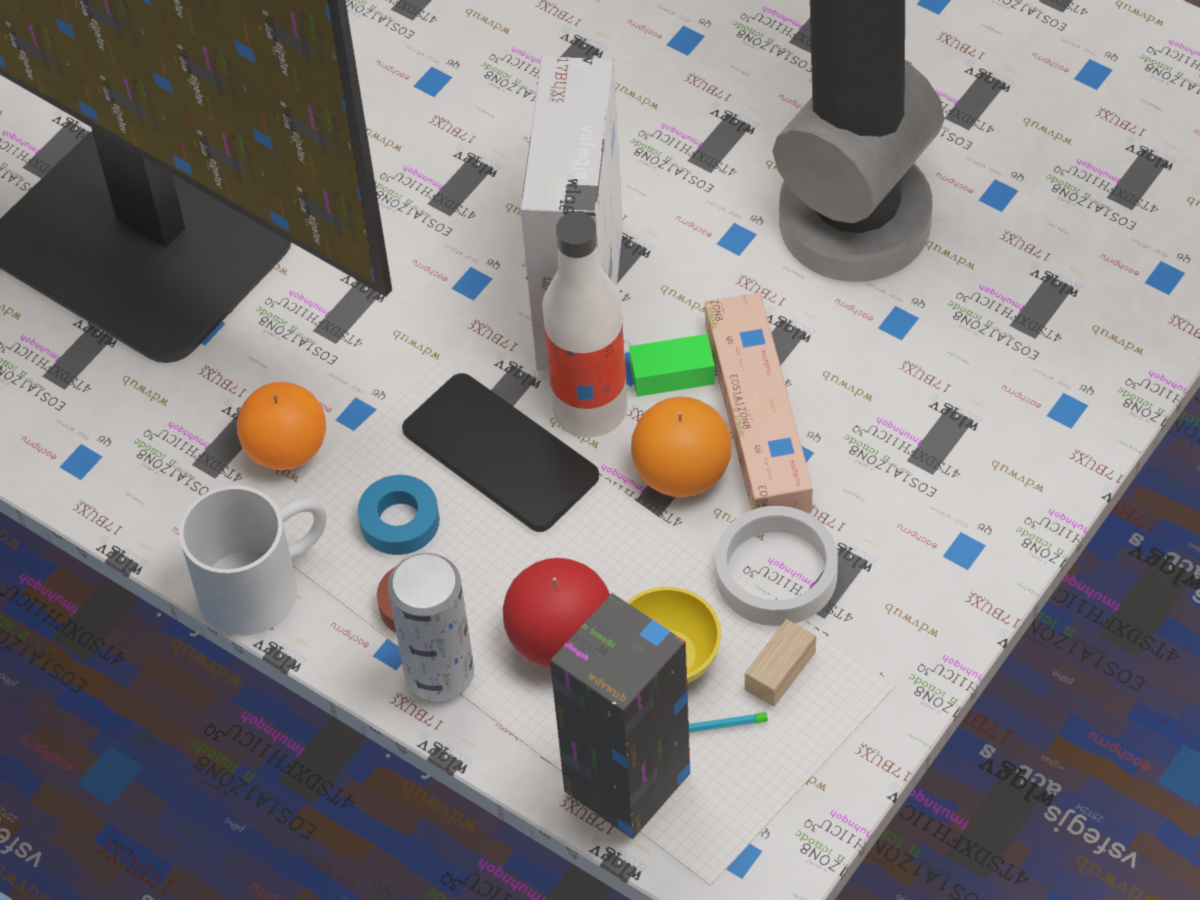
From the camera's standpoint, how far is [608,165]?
2416 millimetres

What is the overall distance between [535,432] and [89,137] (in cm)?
49.6

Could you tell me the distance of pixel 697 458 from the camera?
2.38m

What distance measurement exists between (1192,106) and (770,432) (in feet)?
1.66

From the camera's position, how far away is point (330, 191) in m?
2.30

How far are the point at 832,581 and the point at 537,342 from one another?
0.31m

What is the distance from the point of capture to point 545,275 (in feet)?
7.87

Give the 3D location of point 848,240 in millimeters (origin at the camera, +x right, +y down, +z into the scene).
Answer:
(201, -170, 2523)

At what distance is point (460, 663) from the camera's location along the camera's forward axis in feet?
7.56

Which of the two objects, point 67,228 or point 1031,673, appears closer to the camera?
point 67,228

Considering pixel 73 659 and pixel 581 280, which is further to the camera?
pixel 73 659

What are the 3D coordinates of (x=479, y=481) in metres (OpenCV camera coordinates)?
(-0.094, 0.025, 2.437)

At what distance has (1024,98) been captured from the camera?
2643 mm

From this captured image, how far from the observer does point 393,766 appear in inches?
128.24

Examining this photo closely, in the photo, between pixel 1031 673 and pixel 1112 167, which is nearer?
pixel 1112 167

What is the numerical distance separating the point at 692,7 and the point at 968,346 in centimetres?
42.9

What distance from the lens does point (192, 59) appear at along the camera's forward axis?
7.495ft
